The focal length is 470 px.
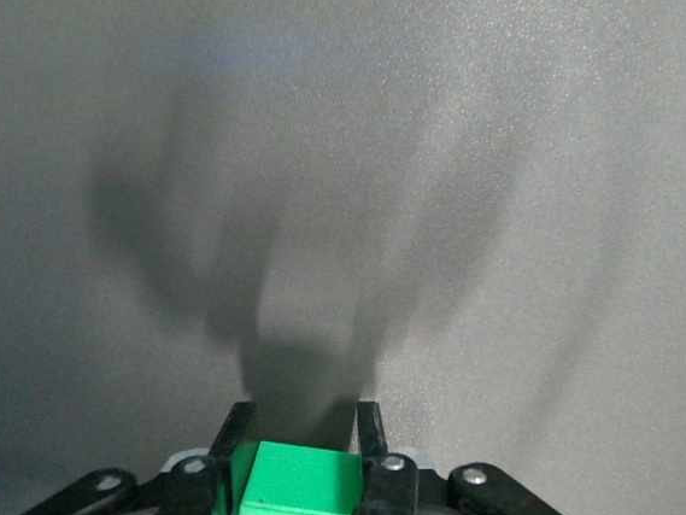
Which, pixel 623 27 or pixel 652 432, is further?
pixel 652 432

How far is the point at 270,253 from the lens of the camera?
0.531ft

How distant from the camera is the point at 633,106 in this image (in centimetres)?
14.9

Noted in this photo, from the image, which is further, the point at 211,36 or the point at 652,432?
the point at 652,432

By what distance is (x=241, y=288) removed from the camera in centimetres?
16.5

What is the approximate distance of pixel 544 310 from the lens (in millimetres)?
162

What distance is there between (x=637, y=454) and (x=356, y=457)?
10.9cm

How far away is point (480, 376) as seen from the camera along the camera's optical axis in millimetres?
168

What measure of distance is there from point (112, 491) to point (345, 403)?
8.7 centimetres

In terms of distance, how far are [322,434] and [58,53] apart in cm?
16.0

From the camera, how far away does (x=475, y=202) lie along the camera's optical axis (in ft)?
0.513

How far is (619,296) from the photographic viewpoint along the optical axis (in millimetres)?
161

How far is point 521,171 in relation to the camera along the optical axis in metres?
0.154

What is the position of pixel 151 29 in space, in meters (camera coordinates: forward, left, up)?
(0.149, 0.061, 0.073)

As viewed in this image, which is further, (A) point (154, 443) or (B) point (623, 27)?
(A) point (154, 443)

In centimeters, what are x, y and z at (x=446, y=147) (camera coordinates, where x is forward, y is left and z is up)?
(15.3, -3.4, 3.6)

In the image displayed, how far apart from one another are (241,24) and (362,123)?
0.049 m

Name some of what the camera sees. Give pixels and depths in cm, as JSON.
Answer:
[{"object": "green cube", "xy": [299, 491], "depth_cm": 12.9}]
